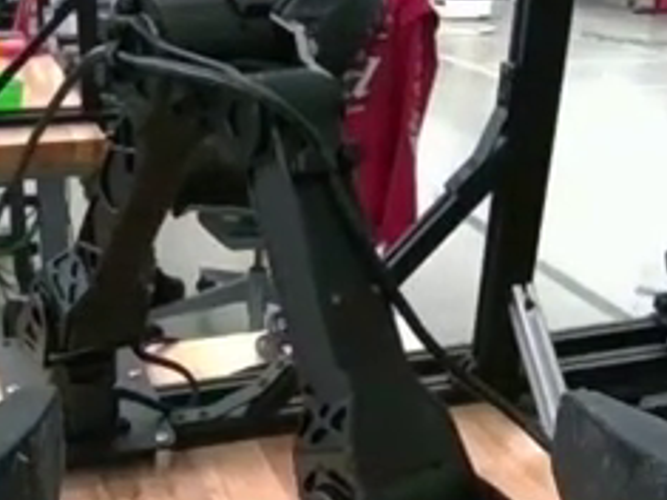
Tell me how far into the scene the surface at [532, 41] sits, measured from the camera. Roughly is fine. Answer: The surface at [532, 41] is at a depth of 72 cm.
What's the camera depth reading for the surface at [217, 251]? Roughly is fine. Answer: The distance between the lens and the surface at [217, 251] is 290 cm.
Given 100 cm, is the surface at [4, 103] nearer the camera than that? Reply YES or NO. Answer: NO
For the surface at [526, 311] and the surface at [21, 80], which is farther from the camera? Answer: Between the surface at [526, 311] and the surface at [21, 80], the object deeper in the scene is the surface at [21, 80].
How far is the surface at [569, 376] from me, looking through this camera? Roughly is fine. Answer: Along the camera's viewing axis, the surface at [569, 376] is 86 cm out.
